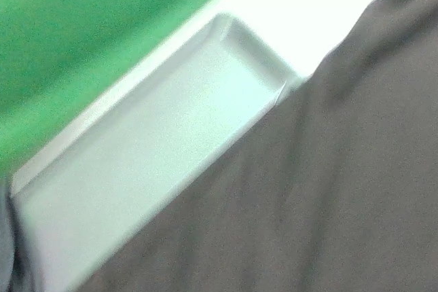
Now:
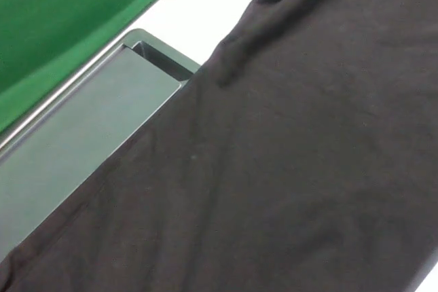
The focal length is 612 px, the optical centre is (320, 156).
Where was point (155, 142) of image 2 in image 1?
[247, 169]
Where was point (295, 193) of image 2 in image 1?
[416, 263]
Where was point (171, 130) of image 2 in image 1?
[266, 157]
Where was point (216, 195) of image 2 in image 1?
[320, 250]
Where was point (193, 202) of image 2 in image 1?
[292, 255]
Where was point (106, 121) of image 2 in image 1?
[188, 131]
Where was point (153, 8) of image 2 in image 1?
out of view
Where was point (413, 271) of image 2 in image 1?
out of view
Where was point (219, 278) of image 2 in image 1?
out of view
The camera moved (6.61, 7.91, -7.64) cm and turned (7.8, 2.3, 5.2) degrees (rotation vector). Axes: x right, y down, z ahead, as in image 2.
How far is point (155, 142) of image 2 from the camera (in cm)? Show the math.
In image 1: (247, 169)
Lens distortion: small
With the camera's turn undone = (247, 169) rotated by (-7.8, -2.3, -5.2) degrees = (226, 261)
Disparity in y = 261 − 142 = 119 px
Pixels from centre = 261 − 156 = 105 px
Depth = (focal length × move down − pixels from centre × move ahead) ÷ disparity = (612 × 7.91 − 105 × (-7.64)) ÷ 119 = (4840.92 − (-802.2)) ÷ 119 = 5643.12 ÷ 119 = 47.4 cm
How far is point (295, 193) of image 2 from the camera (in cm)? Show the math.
In image 1: (416, 263)
Lens distortion: small
With the camera's turn undone = (416, 263) rotated by (-7.8, -2.3, -5.2) degrees = (407, 342)
Disparity in y = 342 − 193 = 149 px
Pixels from centre = 342 − 156 = 186 px
Depth = (focal length × move down − pixels from centre × move ahead) ÷ disparity = (612 × 7.91 − 186 × (-7.64)) ÷ 149 = (4840.92 − (-1421.04)) ÷ 149 = 6261.96 ÷ 149 = 42.0 cm
